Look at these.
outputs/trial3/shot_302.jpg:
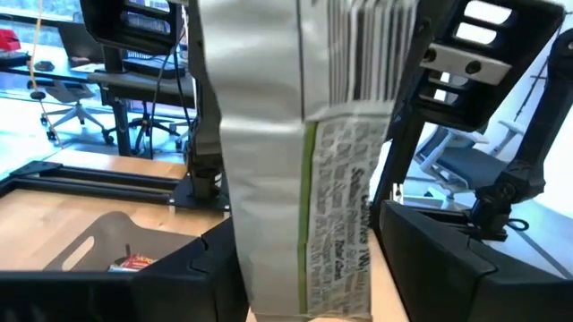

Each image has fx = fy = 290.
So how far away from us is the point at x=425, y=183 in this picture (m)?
2.69 m
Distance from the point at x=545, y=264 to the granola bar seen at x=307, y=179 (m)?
2.91 m
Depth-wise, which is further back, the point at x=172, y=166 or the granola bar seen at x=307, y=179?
The point at x=172, y=166
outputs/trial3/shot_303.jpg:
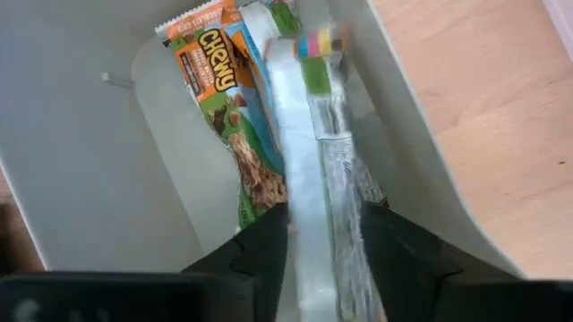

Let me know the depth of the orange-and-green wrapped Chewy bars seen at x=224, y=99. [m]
0.14 m
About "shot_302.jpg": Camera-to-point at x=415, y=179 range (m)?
2.75 m
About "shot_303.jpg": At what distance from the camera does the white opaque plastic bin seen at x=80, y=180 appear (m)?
0.12 m
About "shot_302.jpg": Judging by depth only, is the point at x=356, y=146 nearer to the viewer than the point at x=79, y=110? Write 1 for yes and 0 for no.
1
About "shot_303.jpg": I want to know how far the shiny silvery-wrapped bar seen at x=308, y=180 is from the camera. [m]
0.10 m
